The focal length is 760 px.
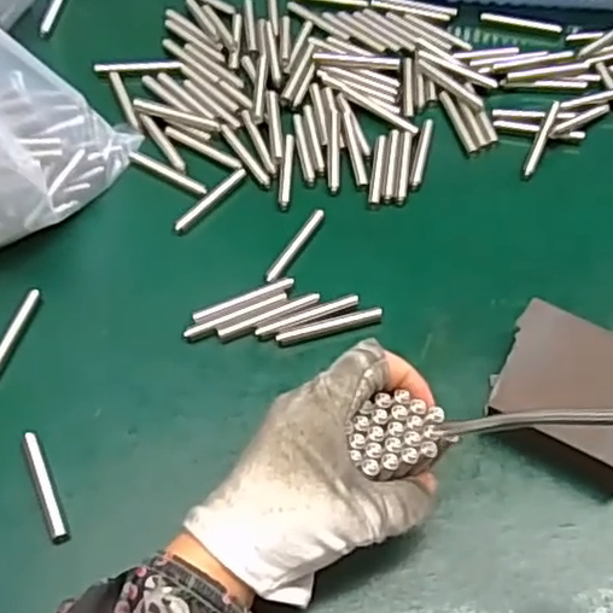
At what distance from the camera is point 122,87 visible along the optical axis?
1.779 feet

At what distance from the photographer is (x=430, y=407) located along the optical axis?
0.327m

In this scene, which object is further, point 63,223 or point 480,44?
point 480,44

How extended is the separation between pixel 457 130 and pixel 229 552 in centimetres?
32.3

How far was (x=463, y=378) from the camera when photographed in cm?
39.4

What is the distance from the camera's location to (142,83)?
1.786 feet

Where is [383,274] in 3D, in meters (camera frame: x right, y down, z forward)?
(0.045, -0.017, 0.438)

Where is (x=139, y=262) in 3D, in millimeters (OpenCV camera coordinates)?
(-94, -23, 454)

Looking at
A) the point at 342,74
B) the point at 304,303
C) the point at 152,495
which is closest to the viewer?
the point at 152,495

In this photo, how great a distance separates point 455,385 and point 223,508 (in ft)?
0.482

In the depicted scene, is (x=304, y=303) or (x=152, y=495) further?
(x=304, y=303)

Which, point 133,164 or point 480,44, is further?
point 480,44

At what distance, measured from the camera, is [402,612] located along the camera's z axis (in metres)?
0.324

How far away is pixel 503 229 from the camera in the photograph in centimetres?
45.7

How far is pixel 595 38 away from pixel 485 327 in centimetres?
26.7

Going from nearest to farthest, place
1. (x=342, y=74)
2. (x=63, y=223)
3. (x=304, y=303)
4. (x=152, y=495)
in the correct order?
(x=152, y=495) < (x=304, y=303) < (x=63, y=223) < (x=342, y=74)

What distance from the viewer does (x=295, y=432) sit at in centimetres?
30.9

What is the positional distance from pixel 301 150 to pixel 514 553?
283mm

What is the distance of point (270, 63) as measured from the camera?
54.3 centimetres

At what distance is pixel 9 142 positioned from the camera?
16.50 inches

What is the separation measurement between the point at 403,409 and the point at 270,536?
0.261ft

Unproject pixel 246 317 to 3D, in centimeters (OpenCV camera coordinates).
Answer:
(-3.1, 0.8, 41.8)

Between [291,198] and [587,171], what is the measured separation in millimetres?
189
